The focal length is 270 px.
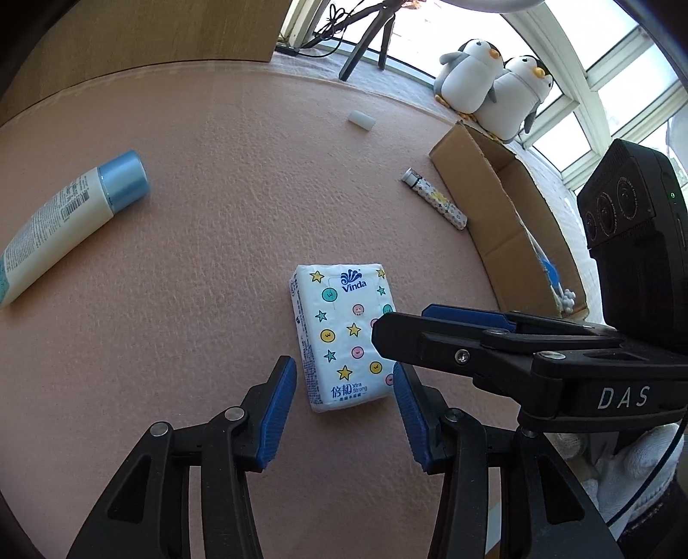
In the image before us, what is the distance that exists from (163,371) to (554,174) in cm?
172.8

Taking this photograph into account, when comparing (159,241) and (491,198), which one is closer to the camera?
(159,241)

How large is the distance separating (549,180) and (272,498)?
1.285m

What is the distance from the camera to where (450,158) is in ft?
0.898

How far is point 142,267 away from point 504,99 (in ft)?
2.580

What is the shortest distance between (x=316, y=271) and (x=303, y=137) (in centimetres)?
16.2

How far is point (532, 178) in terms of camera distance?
31.9 centimetres

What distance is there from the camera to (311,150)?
219 mm

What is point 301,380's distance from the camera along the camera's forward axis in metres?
0.144

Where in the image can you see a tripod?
[365,39]

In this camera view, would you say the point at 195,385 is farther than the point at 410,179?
No

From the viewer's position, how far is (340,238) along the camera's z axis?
7.59 inches

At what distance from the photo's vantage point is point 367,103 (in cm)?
30.7

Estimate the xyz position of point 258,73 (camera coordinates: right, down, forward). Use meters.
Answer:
(-0.116, -0.292, 0.247)

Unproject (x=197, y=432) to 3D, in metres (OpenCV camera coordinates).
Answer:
(-0.049, 0.046, 0.068)

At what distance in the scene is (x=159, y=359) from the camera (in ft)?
0.373

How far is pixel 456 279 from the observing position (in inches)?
9.13

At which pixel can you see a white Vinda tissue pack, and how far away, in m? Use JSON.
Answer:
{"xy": [344, 335], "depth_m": 0.134}

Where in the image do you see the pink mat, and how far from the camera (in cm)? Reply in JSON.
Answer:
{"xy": [215, 258], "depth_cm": 14.9}

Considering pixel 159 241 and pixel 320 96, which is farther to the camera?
pixel 320 96
